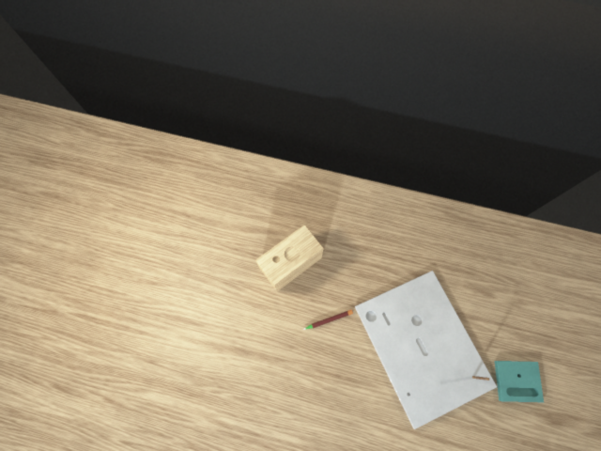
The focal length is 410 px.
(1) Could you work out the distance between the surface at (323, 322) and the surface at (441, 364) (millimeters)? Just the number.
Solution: 209
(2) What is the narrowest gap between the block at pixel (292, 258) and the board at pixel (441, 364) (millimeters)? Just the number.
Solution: 105
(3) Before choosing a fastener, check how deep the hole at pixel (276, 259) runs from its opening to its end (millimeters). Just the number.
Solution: 7
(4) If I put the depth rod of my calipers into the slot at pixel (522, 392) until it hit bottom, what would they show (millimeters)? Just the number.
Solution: 8
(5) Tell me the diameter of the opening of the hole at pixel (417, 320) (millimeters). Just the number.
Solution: 19
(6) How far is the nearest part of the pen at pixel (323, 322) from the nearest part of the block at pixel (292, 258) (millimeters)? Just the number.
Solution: 81
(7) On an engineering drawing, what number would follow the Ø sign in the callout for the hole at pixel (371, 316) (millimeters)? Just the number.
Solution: 19
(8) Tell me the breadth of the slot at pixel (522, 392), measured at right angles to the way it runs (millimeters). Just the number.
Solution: 13
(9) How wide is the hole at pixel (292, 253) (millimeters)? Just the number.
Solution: 26
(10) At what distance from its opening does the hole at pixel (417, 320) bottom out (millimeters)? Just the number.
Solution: 5
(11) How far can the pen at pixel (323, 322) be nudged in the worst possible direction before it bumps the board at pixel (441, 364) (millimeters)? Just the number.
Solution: 8
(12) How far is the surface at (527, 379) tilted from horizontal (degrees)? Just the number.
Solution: 0
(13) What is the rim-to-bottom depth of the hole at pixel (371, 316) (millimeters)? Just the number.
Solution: 7
